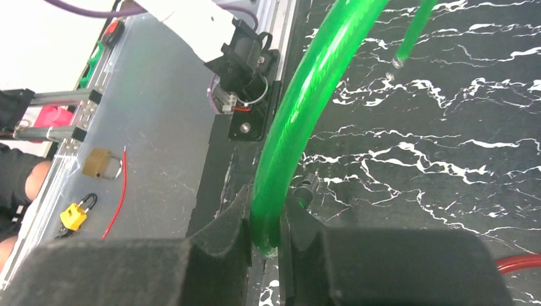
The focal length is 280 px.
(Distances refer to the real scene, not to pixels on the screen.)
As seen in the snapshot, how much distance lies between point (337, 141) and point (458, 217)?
19.1 cm

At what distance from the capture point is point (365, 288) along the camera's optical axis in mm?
32

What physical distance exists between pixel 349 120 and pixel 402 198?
144 millimetres

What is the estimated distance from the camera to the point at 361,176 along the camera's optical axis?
16.08 inches

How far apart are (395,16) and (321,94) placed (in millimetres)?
509

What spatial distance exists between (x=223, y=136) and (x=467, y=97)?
400mm

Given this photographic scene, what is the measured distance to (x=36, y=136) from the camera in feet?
2.41

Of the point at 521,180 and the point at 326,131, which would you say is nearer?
the point at 521,180

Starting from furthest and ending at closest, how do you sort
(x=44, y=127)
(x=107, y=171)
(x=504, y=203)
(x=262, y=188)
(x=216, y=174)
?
(x=44, y=127)
(x=107, y=171)
(x=216, y=174)
(x=504, y=203)
(x=262, y=188)

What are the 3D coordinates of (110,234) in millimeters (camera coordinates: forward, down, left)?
(544, 156, 319)

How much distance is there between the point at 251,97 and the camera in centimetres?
50.0

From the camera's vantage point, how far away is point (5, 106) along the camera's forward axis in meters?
0.78

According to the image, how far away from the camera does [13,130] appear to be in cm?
77.1

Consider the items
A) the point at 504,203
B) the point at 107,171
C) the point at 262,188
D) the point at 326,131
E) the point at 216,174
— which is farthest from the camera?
the point at 107,171

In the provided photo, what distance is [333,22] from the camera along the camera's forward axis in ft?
0.24

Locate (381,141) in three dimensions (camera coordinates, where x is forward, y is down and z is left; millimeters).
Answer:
(415, -21, -167)

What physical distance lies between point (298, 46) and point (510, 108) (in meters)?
0.36

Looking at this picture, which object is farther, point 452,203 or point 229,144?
point 229,144

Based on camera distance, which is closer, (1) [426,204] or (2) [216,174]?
(1) [426,204]

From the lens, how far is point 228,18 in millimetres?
388

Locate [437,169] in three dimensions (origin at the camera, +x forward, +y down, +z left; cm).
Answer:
(37.4, 1.9, -22.6)

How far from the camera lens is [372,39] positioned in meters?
0.49

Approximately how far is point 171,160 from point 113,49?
47.1cm
